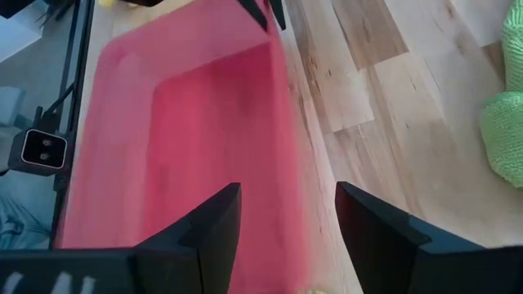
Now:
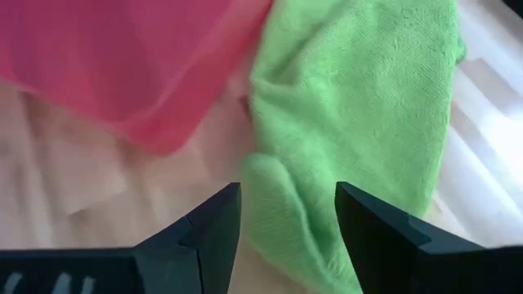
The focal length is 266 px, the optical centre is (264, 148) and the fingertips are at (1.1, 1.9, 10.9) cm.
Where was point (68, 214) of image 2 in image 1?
[333, 131]
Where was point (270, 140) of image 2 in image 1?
out of view
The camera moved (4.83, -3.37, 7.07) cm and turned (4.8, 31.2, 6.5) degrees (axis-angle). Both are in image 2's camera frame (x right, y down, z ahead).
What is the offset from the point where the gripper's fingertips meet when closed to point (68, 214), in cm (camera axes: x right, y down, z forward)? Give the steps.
Same point in image 1: (333, 131)
Lens distortion: small
Without the rotation = (333, 131) rotated by (-4.8, -31.2, -6.5) degrees = (184, 154)
Parallax in x = 184 - 68 = 116 px
Pixels from centre = 184 - 264 = -80 px
Depth = (focal length * move right - pixels from centre * move ahead) / parallax = (266 * 4.83 - (-80) * 7.07) / 116 = (1284.78 - (-565.6)) / 116 = 1850.38 / 116 = 16.0 cm
Right of the camera: about -12.0 cm
Down from the camera: about 4.0 cm
Offset = (right, down, depth) - fingertips = (-12.0, 4.0, 16.0) - (1.1, 1.9, 10.9) = (-13.1, 2.1, 5.1) cm
Between the fingers? no
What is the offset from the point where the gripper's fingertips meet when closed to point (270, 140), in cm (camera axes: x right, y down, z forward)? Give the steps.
Same point in image 1: out of view, so can't triangulate
Depth: about 16.5 cm
Right of the camera = (x - centre x) * depth / focal length = (270 - 264) * 16.5 / 266 = 0.4 cm
Down from the camera = (y - centre y) * depth / focal length = (140 - 148) * 16.5 / 266 = -0.5 cm
Offset = (right, down, depth) - fingertips = (0.4, -0.5, 16.5) - (1.1, 1.9, 10.9) = (-0.7, -2.4, 5.6) cm
Between the fingers? no
